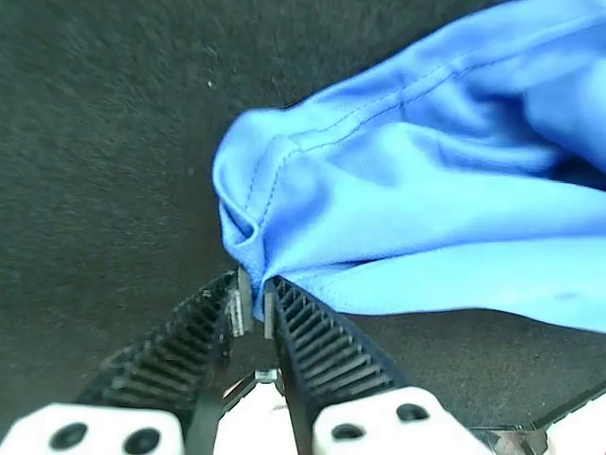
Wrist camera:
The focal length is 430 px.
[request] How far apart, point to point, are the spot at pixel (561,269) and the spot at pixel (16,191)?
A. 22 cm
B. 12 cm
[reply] A
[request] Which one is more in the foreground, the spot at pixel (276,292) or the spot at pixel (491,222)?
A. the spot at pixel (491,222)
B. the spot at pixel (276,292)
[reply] B
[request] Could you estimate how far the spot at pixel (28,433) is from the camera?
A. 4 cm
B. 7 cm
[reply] B
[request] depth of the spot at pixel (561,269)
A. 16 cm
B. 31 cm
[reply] A
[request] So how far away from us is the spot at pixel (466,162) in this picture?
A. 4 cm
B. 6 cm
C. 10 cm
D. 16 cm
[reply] D
